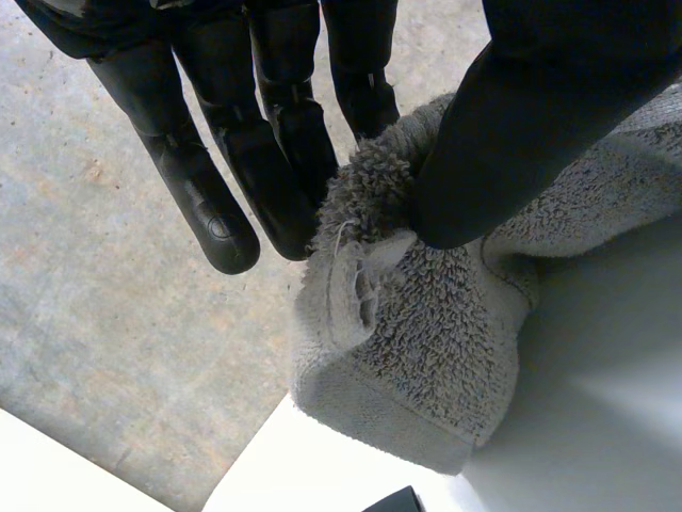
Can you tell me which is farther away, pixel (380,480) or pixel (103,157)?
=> pixel (103,157)
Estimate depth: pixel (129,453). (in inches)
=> 23.5
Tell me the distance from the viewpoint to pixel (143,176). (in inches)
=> 22.9
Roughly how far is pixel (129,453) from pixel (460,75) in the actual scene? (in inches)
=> 30.3
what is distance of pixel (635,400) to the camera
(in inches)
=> 7.5
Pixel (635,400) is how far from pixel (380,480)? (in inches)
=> 7.2
